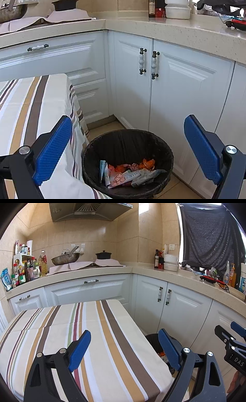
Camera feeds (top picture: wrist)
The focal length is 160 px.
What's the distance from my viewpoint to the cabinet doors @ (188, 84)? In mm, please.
512 mm.

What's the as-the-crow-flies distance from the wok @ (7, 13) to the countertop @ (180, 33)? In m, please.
0.947 m.

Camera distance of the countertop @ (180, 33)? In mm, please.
431 mm.

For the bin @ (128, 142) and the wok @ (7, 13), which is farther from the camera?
The wok.

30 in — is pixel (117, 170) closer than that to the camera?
Yes.

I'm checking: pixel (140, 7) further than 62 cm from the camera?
Yes.

